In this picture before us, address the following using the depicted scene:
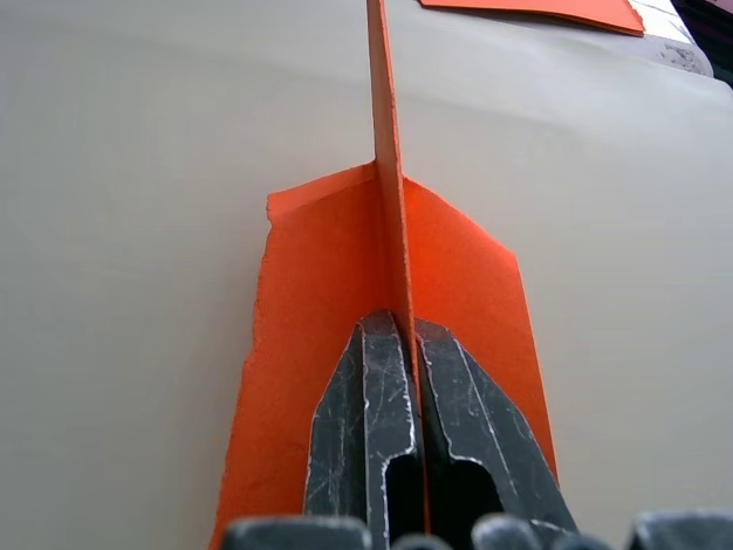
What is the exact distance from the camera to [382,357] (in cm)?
7.4

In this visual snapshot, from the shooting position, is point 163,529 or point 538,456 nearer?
point 538,456

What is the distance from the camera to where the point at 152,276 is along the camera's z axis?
11.2 centimetres

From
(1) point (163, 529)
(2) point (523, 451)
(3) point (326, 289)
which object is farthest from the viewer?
(3) point (326, 289)

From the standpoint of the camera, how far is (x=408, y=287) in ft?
0.286

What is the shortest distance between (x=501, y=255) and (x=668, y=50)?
0.713 feet

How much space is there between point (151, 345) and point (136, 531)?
37 millimetres

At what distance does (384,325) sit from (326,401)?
0.025m

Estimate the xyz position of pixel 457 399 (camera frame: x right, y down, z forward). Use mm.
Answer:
(13, 18, 67)

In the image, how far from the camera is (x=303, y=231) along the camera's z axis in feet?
0.377

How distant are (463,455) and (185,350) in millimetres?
71

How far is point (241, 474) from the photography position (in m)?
0.093

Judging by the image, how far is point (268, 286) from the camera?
10.9 cm

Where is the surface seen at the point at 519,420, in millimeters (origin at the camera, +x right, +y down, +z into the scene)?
(22, 21, 65)

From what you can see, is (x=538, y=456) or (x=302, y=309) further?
(x=302, y=309)

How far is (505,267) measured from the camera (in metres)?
0.132

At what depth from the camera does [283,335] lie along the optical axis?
104 mm

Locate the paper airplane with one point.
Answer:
[389,287]
